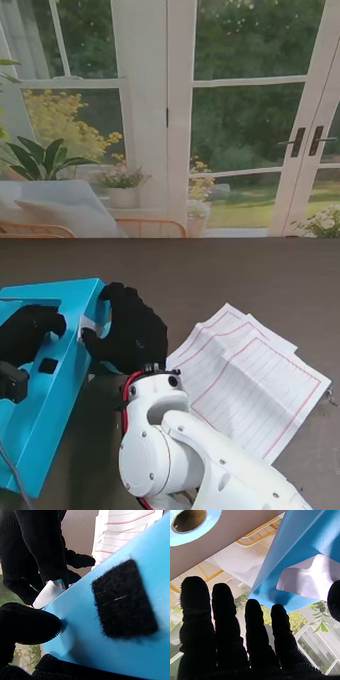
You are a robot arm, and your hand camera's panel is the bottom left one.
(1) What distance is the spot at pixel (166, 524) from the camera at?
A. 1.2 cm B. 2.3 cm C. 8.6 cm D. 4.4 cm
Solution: D.
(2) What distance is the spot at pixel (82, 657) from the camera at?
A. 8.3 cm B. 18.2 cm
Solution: A.
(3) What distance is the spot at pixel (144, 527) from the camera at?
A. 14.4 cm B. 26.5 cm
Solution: B.
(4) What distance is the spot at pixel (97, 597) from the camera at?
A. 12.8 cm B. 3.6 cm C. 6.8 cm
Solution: C.
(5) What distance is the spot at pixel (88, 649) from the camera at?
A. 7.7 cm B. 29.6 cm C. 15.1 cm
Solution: A.
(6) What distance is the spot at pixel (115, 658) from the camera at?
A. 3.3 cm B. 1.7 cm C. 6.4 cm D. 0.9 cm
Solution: C.
